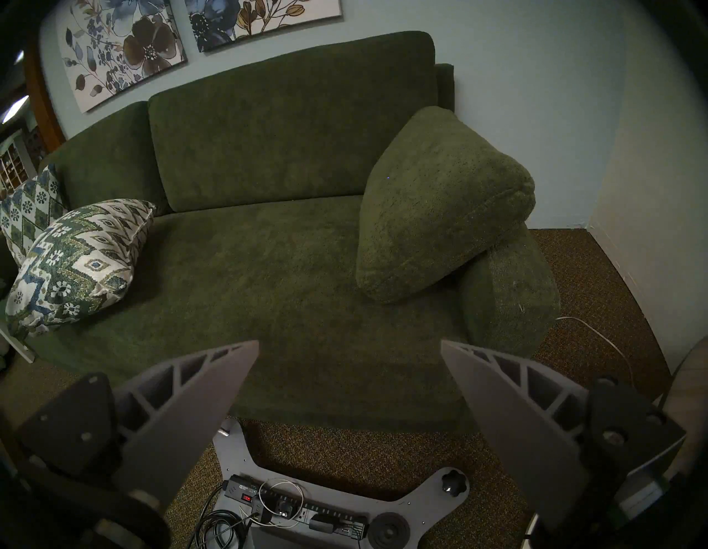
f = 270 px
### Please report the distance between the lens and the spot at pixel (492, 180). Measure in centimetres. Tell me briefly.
Estimated at 30.9 cm.

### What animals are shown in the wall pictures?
None; they show flowers and leaves.

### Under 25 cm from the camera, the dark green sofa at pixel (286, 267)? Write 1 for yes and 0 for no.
0

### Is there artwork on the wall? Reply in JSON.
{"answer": "yes"}

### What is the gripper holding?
The gripper isn't holding anything; its jaws are open and empty.

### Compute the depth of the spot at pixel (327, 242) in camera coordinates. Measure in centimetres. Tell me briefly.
64.7 cm, roughly.

